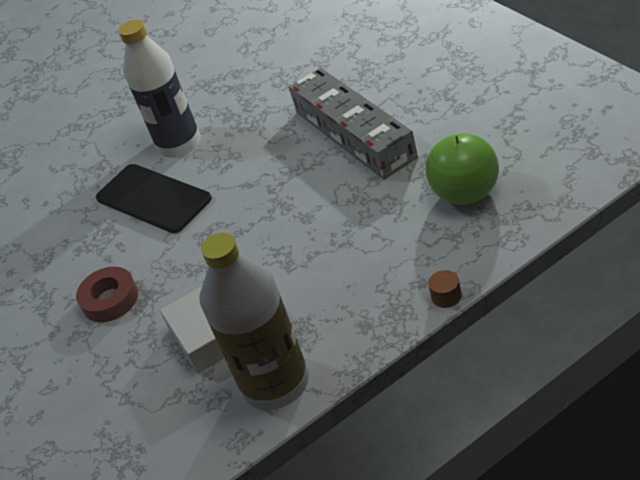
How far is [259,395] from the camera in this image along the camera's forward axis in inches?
38.67

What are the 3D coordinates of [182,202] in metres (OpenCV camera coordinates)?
(-0.160, -0.044, 1.227)

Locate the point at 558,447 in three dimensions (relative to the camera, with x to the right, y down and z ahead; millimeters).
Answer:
(144, 125, 638)

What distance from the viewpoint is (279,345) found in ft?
3.108

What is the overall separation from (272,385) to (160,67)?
1.444 ft

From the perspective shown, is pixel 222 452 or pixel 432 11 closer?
pixel 222 452

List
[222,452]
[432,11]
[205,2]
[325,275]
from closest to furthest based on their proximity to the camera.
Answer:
[222,452] < [325,275] < [432,11] < [205,2]

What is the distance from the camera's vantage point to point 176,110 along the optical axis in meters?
1.262

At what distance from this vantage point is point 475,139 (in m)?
1.099

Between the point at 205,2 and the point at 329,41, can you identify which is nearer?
the point at 329,41

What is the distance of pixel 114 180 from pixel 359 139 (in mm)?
314

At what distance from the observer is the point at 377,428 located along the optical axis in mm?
2087

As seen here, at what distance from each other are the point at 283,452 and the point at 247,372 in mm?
84

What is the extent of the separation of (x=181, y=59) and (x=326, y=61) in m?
0.215

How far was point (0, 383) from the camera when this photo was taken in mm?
1100

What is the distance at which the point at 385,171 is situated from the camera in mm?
1180

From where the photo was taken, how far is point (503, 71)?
1.277 meters
